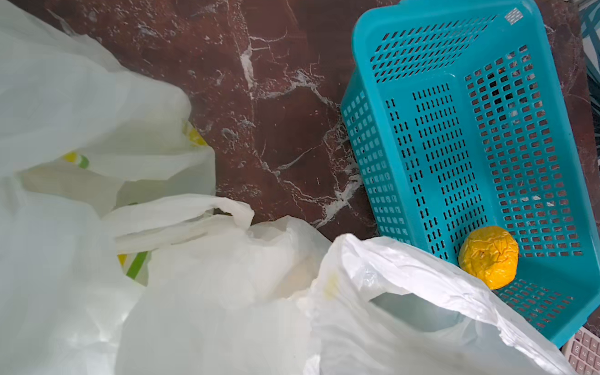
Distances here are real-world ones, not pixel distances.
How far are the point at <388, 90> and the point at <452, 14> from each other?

10cm

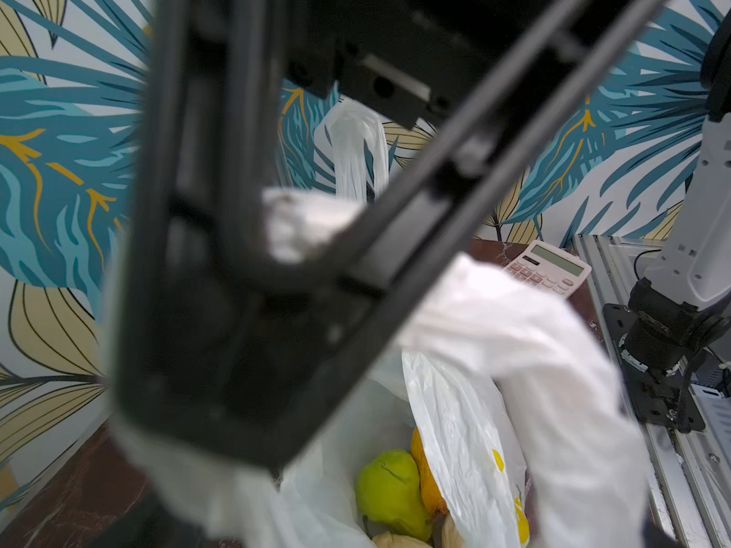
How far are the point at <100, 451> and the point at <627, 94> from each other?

98cm

